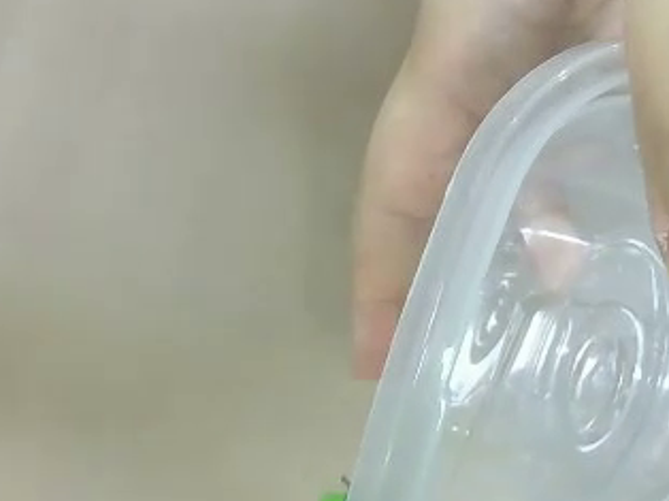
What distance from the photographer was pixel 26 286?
0.938 feet

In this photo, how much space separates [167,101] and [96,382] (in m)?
0.113

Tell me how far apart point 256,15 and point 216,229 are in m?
0.084

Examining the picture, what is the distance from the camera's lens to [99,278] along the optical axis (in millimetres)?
289

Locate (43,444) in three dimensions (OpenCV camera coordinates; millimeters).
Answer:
(-119, 77, 292)

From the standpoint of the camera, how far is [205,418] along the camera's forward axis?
0.298m

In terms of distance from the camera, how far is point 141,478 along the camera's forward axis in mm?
297

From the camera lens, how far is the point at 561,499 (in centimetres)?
24.9

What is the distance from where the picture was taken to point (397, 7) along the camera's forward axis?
0.293 m

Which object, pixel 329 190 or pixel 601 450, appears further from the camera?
pixel 329 190

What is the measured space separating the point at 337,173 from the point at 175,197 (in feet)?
0.204

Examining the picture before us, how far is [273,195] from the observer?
11.57 inches

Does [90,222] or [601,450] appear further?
[90,222]

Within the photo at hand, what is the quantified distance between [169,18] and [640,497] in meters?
0.249

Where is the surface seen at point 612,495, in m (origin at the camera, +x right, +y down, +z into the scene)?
(0.099, 0.084, 0.251)

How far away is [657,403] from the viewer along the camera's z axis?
0.811ft

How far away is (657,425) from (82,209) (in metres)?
0.226

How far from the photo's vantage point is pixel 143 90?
0.934 feet

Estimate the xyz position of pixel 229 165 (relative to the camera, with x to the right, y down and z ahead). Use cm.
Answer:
(-4.0, -3.3, 29.1)

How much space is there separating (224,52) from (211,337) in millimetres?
110
